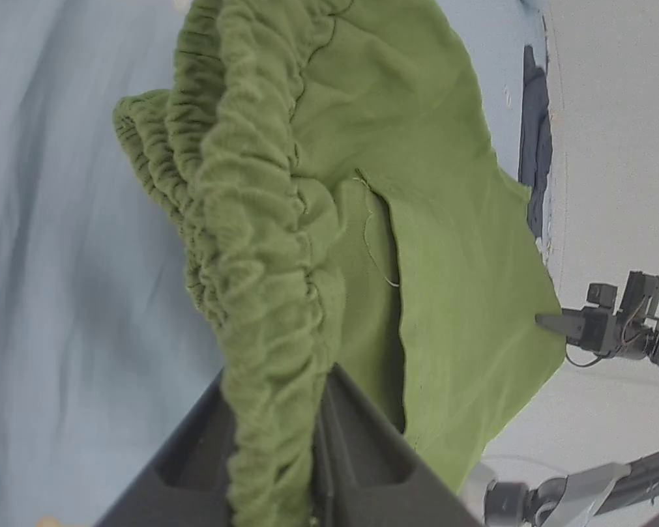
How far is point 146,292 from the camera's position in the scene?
112mm

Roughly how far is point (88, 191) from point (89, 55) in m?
0.05

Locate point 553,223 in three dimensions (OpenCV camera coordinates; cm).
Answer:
(65.1, -8.8, 90.3)

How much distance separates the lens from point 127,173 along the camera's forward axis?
0.10 meters

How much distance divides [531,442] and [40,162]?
1.16m

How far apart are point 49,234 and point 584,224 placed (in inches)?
43.68

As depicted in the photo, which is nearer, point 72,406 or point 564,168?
point 72,406

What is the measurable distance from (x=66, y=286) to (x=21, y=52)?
0.08 meters

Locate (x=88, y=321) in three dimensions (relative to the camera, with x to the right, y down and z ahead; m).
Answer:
(-0.079, 0.023, 0.098)

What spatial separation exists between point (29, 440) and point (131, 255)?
78 mm

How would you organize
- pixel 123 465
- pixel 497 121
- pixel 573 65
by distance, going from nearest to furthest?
1. pixel 123 465
2. pixel 497 121
3. pixel 573 65

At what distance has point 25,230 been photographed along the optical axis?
0.254ft

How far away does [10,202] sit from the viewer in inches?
2.84

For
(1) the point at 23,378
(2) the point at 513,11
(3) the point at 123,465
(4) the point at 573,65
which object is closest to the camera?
(1) the point at 23,378

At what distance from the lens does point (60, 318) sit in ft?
0.30

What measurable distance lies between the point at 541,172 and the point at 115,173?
0.79 m

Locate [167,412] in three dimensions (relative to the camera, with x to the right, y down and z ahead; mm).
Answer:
(-63, 63, 127)

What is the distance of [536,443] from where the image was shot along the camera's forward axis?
0.86 m

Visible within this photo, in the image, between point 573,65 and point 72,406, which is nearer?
point 72,406

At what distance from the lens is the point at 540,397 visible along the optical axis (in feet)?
2.88

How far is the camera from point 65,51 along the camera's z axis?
0.235ft

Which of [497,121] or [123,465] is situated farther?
[497,121]

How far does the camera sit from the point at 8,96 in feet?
0.21
